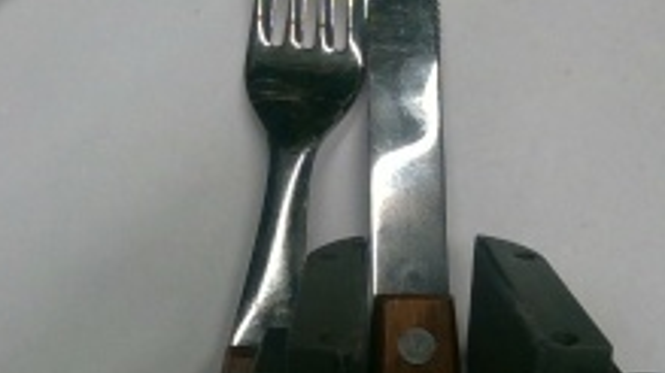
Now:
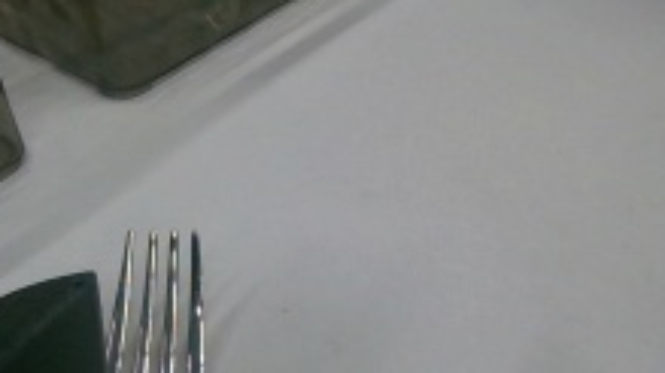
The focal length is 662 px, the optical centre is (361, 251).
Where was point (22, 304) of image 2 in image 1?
on the gripper
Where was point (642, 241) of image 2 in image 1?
out of view
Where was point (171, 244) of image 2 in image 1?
out of view
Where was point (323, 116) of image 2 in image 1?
out of view
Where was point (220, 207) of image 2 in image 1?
out of view
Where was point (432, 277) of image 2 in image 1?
out of view
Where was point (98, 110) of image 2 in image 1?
out of view
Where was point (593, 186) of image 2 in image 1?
out of view
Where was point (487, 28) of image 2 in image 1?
out of view
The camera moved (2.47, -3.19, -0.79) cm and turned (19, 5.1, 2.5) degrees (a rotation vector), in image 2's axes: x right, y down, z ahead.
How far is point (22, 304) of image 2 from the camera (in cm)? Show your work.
Same point in image 1: it moves with the camera, so can't triangulate
Depth by eye ≈ 7.6 cm
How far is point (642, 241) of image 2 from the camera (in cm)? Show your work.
Same point in image 1: out of view, so can't triangulate
Depth by eye ≈ 20.4 cm
